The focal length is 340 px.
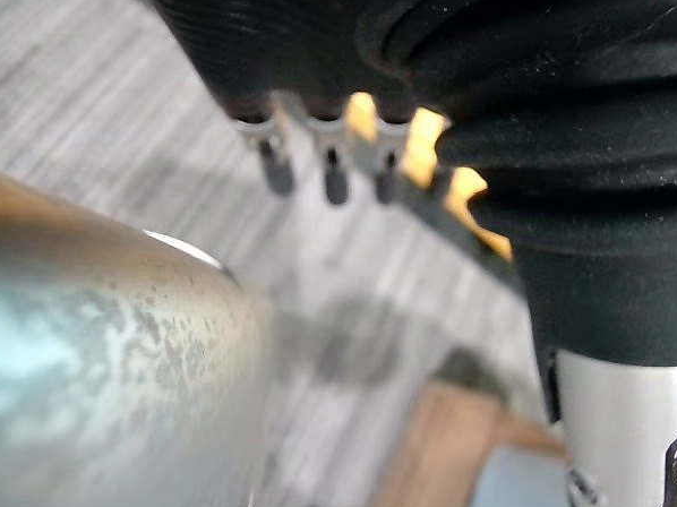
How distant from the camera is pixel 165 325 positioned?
0.318 ft

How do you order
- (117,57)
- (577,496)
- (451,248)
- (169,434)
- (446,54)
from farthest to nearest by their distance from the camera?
(451,248), (117,57), (577,496), (169,434), (446,54)

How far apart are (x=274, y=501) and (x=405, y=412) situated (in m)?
0.25

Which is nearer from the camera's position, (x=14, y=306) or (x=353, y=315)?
(x=14, y=306)

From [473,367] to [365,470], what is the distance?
28.2cm

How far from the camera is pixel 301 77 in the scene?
91mm

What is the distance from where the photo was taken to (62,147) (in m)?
0.45

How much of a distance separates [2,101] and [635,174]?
0.62 m

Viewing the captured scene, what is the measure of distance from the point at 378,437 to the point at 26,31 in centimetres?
76.1

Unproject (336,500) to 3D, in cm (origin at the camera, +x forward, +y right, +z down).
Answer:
(52.1, -0.3, 38.8)

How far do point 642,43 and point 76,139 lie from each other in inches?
22.33

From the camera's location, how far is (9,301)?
6.4cm

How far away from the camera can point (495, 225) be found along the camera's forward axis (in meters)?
0.08

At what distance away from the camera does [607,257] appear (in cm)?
8.0

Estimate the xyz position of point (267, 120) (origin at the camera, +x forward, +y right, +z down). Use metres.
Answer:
(0.112, -0.023, -0.042)

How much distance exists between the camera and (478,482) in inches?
16.87

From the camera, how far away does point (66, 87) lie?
45.8 cm

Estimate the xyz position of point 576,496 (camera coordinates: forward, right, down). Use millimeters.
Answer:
(124, 91, 93)

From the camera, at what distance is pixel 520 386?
2.293ft

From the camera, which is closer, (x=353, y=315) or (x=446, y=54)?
(x=446, y=54)

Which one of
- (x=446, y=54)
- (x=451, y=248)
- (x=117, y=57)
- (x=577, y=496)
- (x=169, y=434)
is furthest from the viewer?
(x=451, y=248)

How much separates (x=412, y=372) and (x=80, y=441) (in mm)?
596
